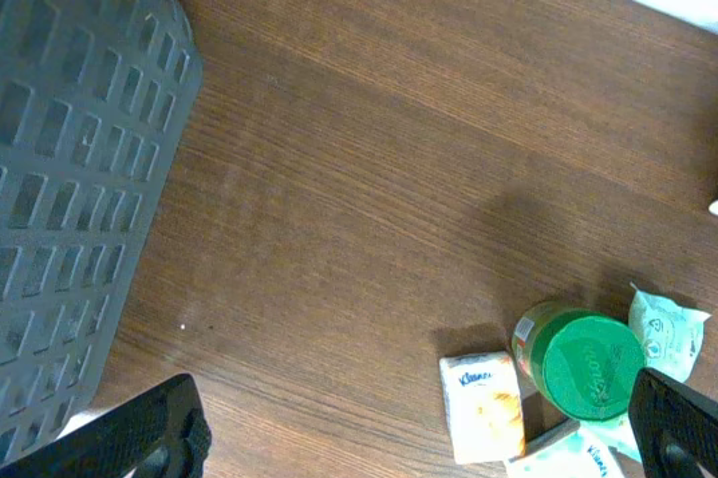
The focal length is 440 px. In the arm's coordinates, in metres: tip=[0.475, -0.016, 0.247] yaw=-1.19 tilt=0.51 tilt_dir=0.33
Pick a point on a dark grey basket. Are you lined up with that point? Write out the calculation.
Dark grey basket: at (94, 60)
Where the gripper would land: (408, 302)
Error right in the picture ~ -0.160 m
Error up in the picture ~ 0.131 m
Picture right, in the arm's axes = (cos(yaw), sin(yaw)) = (cos(-1.19), sin(-1.19)) = (0.372, -0.928)
Picture up, in the arm's axes = (-sin(yaw), cos(yaw)) = (0.928, 0.372)
Move = error right * picture right + error up * picture up = -0.160 * (0.372, -0.928) + 0.131 * (0.928, 0.372) = (0.062, 0.197) m
Target = tip + move = (0.475, -0.016) + (0.062, 0.197) = (0.537, 0.181) m
Distance to move = sqrt(0.062**2 + 0.197**2) = 0.207 m
Lined up (within 0.02 m)? 0.207 >= 0.02, so no
